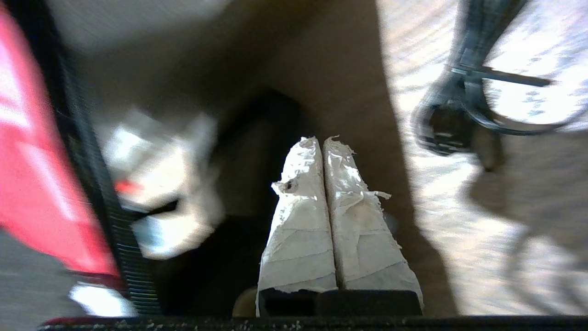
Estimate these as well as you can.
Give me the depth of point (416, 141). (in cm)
19.4
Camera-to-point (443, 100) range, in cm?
17.8
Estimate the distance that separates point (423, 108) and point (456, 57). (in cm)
3.4
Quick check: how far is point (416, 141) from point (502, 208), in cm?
6.2
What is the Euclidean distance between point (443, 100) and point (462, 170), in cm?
4.4
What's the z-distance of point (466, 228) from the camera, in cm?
17.8
